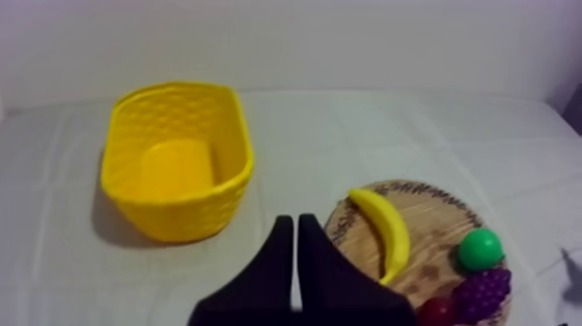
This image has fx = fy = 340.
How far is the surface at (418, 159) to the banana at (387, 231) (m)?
It's about 0.247 m.
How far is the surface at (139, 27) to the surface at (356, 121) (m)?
It's about 0.489 m.
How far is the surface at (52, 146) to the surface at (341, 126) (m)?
It's about 0.583 m.
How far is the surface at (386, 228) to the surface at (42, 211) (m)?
It's about 0.532 m.
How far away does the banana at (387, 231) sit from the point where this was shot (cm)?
Roughly 46.7 cm from the viewpoint.
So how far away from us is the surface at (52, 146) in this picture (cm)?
The surface at (52, 146) sits about 51.1 cm away.
